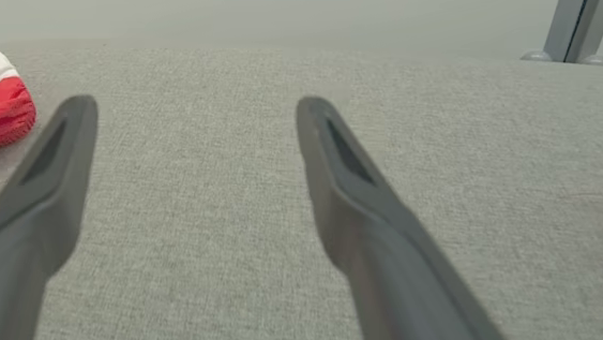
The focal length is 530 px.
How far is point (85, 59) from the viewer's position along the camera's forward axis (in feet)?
1.333

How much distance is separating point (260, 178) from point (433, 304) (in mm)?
218

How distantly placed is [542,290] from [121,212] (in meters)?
0.188

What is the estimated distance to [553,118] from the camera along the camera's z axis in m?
0.350

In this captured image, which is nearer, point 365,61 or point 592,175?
point 592,175

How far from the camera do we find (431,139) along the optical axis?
0.322m

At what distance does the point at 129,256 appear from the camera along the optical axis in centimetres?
23.8

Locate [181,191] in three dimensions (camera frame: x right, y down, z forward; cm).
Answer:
(-6.2, 1.2, 27.3)

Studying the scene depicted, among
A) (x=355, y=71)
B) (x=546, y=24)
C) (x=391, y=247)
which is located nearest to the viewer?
(x=391, y=247)

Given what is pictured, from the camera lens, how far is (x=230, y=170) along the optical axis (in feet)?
0.946

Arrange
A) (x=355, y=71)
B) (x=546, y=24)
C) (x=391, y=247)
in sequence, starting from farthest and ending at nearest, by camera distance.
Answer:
(x=546, y=24) > (x=355, y=71) > (x=391, y=247)

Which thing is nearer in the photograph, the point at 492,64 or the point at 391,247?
the point at 391,247

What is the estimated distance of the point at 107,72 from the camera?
1.257 feet

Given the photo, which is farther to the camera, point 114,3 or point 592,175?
point 114,3

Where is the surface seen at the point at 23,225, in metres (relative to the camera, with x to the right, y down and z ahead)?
(-0.039, 0.008, 0.071)

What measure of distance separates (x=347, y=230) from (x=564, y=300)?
18.8 cm

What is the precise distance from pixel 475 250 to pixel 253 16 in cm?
53.8

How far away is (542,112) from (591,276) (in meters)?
0.138

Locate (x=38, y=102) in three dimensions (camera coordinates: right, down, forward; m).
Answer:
(-0.183, -0.044, 0.341)

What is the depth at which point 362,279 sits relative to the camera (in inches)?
3.09

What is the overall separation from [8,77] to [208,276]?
0.182 m

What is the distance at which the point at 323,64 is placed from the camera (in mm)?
407

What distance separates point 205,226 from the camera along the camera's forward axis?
255mm
